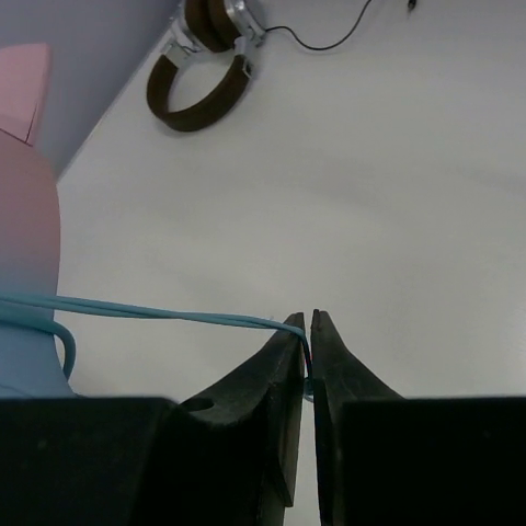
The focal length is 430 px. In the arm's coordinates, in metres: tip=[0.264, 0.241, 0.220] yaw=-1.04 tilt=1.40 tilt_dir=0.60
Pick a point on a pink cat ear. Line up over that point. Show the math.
Pink cat ear: at (9, 76)
Spot straight below the gripper: (420, 417)
Offset right in the image ≈ -0.069 m
Offset up in the image ≈ 0.064 m
Image right, in the arm's axes = (cos(yaw), sin(yaw)) = (cos(-1.04), sin(-1.04)) = (0.506, -0.862)
Image up, in the arm's axes = (-sin(yaw), cos(yaw)) = (0.862, 0.506)
Move = offset right × image right + offset up × image up = -0.069 × (0.506, -0.862) + 0.064 × (0.862, 0.506) = (0.020, 0.092) m
Goal = tip + move = (0.264, 0.241) + (0.020, 0.092) = (0.284, 0.333) m
Distance to move = √(0.020² + 0.092²) = 0.094 m
Already lined up (within 0.02 m)? 0.094 ≥ 0.02, so no
